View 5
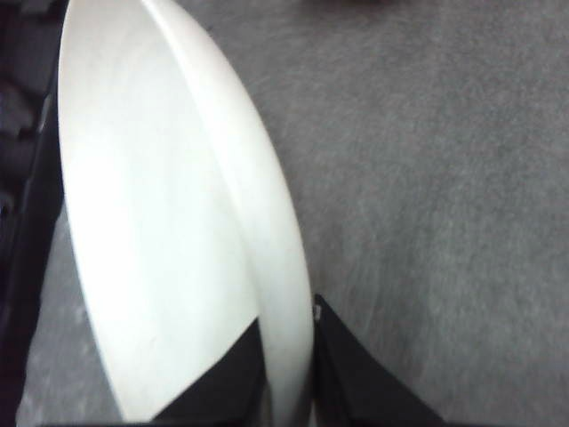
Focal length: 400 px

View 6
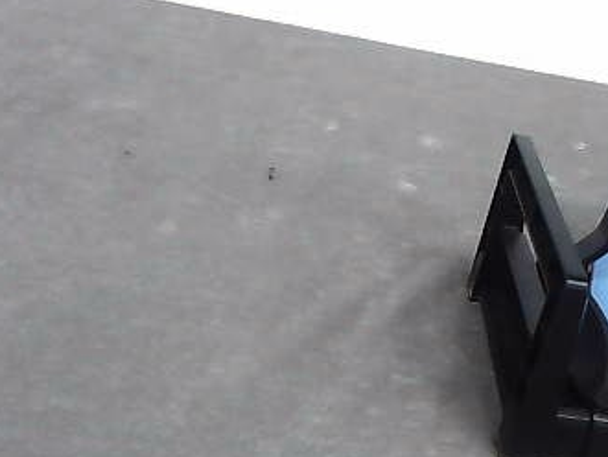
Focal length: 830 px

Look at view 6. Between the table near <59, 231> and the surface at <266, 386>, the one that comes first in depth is the surface at <266, 386>.
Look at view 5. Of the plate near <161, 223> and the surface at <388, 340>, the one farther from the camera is the plate near <161, 223>.
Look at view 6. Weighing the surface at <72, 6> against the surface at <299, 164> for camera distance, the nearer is the surface at <299, 164>.
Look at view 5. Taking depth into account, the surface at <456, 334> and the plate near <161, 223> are 14.2cm apart.
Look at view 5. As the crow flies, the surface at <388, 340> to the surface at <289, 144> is 10.3cm.
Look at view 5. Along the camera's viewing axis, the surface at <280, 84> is 20.9cm out.
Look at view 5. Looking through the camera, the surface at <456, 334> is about 16.1cm away.
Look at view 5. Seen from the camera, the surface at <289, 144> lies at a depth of 20.3cm.
